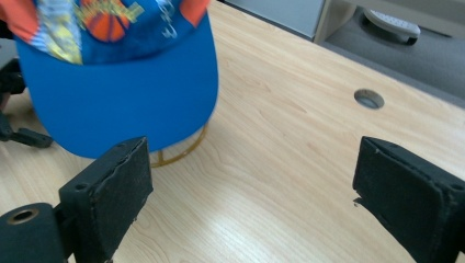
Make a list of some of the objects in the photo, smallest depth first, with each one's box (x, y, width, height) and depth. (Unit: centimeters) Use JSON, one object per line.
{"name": "blue cap", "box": [16, 0, 202, 158], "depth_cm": 17.1}
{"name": "gold wire stand", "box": [150, 124, 57, 44], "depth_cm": 31.6}

